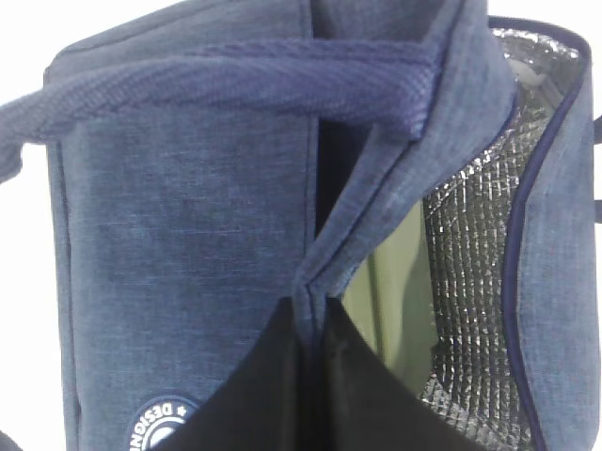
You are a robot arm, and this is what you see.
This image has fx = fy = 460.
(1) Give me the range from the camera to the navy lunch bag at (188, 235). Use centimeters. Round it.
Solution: The navy lunch bag at (188, 235) sits about 14 cm away.
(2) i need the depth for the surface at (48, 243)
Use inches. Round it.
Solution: Somewhere near 9 in.
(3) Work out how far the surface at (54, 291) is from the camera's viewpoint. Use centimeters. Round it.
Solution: I'd say 24 cm.
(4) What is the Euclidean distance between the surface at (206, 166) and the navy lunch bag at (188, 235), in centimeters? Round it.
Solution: ~2 cm
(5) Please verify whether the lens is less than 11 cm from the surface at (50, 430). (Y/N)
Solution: N
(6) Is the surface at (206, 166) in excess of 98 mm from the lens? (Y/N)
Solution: Y
